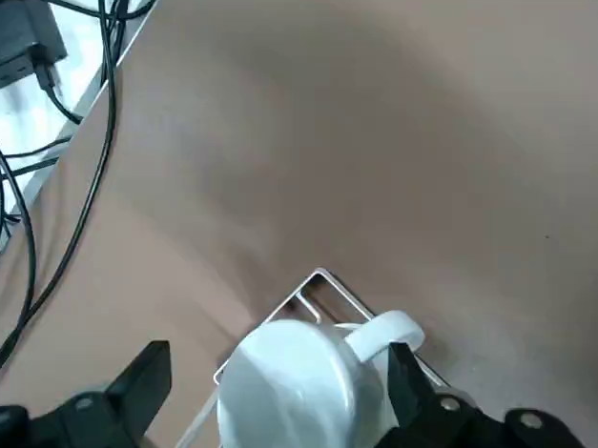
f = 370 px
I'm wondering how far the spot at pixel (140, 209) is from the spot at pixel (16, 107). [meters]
0.16 meters
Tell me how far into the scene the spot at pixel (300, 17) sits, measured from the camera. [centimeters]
28 centimeters
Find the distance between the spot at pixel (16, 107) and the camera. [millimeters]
341 millimeters
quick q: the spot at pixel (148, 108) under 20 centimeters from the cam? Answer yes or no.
No
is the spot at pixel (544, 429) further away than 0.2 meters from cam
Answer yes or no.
No
